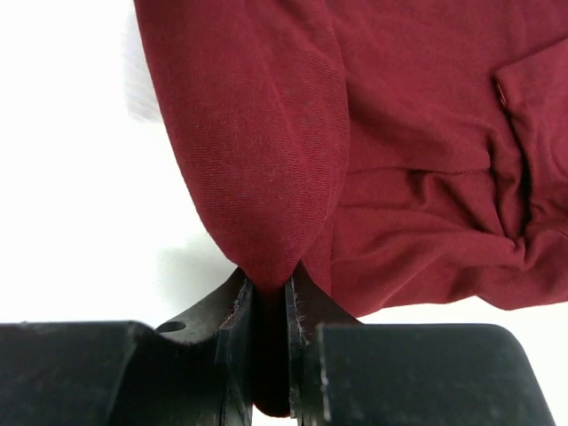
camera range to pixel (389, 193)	6.8 in
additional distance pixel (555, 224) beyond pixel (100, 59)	1.4 in
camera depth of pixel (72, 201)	6.0 in
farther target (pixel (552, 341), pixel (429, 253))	Pixel (552, 341)
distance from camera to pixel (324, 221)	4.8 in
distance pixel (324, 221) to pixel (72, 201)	4.4 in
